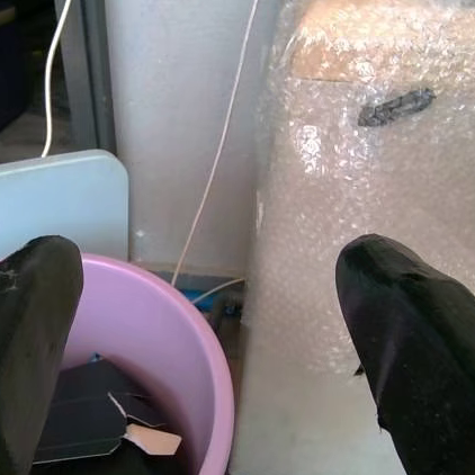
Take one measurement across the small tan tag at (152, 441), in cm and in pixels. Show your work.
Actual size ~ 4.6 cm
Edges: (125, 435), (178, 448)
Apparent size = sqrt((178 - 125)**2 + (448 - 435)**2) = 55 px
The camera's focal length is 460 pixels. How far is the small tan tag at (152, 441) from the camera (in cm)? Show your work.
Distance from the camera = focal length * actual size / apparent size = 460 * 4.6 / 55 = 38.5 cm
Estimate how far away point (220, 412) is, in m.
0.314
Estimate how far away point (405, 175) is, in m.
0.346
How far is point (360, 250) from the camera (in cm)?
9.5
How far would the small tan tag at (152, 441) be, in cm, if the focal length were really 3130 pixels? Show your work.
Distance from the camera = focal length * actual size / apparent size = 3130 * 4.6 / 55 = 261.8 cm
